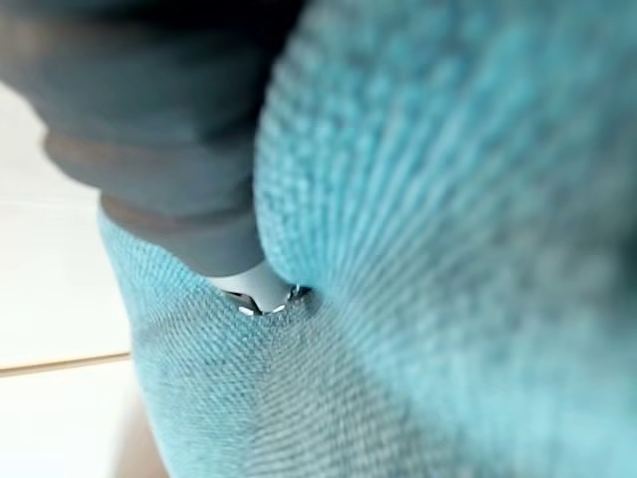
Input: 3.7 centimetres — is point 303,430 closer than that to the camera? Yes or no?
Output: No.
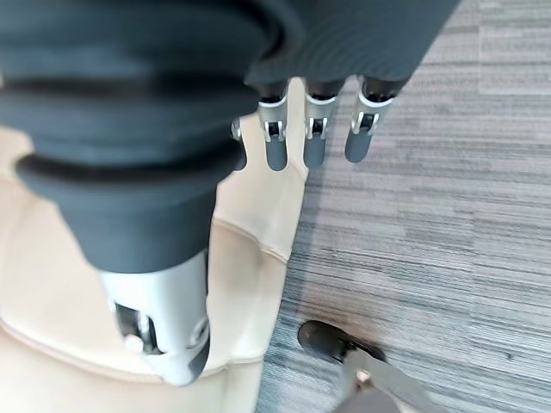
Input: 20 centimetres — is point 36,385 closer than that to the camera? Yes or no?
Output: No.
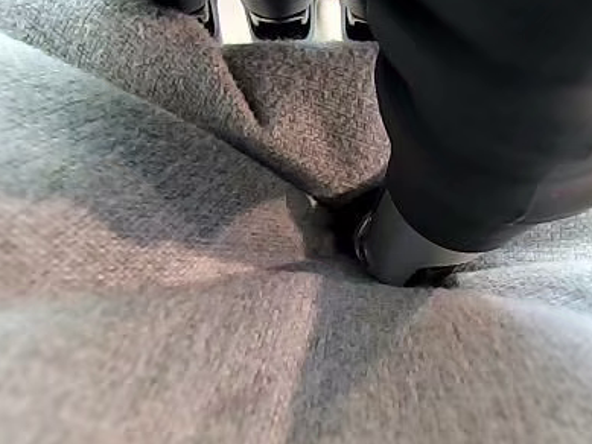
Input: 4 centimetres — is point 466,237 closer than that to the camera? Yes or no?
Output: No.
